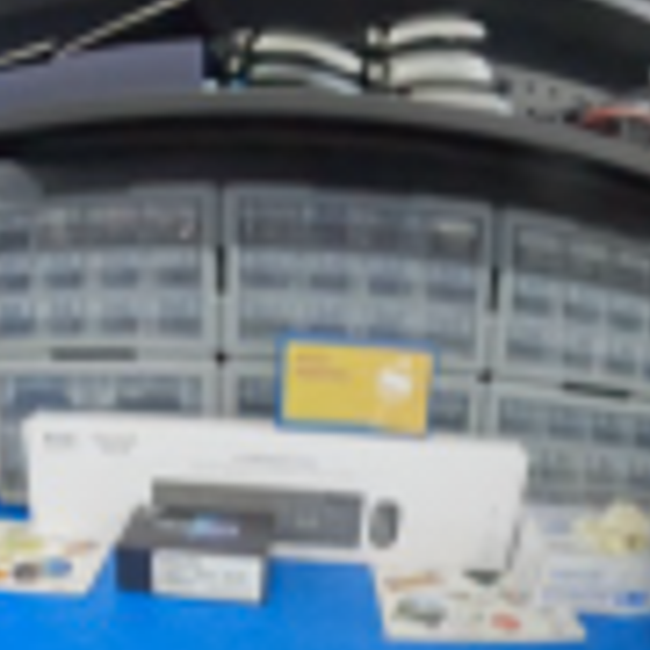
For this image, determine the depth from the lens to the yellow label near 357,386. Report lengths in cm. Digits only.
60.9

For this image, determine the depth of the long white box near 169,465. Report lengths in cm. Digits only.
61.5

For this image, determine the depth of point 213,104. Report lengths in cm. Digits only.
49.5

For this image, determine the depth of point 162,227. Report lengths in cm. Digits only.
64.9

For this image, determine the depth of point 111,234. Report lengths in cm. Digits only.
64.8

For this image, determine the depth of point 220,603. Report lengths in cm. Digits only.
53.5

